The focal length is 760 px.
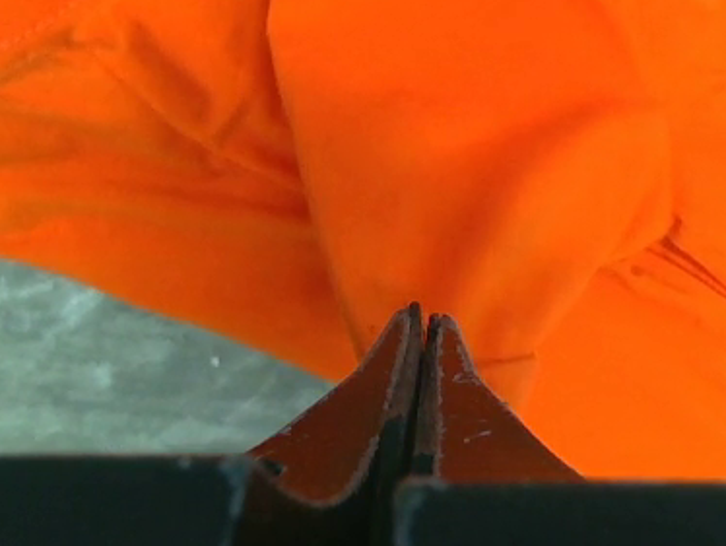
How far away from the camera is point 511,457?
0.080 metres

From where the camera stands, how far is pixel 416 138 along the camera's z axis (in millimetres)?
237

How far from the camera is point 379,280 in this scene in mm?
235

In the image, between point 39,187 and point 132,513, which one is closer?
point 132,513

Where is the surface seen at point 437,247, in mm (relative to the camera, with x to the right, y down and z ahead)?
(24, -8, 238)

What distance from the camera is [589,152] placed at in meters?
0.247

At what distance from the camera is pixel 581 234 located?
24.8 cm

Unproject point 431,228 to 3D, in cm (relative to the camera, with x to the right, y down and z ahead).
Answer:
(2.2, -1.4, 23.8)

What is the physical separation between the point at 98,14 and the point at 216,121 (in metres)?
0.040

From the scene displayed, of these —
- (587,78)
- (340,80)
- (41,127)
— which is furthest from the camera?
(587,78)

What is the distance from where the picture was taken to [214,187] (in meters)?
0.237

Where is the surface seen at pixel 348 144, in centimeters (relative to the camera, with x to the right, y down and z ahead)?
(-0.4, -3.9, 23.2)

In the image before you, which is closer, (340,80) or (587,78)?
(340,80)

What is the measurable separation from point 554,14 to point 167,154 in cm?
13.1

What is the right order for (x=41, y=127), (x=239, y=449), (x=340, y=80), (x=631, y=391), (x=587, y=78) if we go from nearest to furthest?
(x=41, y=127) < (x=340, y=80) < (x=587, y=78) < (x=239, y=449) < (x=631, y=391)

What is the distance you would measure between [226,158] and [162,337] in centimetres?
6.6

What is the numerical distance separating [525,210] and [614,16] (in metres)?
0.076

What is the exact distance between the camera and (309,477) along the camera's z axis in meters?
0.075

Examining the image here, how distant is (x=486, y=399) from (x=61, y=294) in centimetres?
18.0

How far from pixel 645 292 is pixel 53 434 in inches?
8.66

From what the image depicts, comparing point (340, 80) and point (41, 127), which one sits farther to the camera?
point (340, 80)

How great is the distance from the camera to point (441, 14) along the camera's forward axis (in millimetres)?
235

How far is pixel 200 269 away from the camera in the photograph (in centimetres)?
24.7
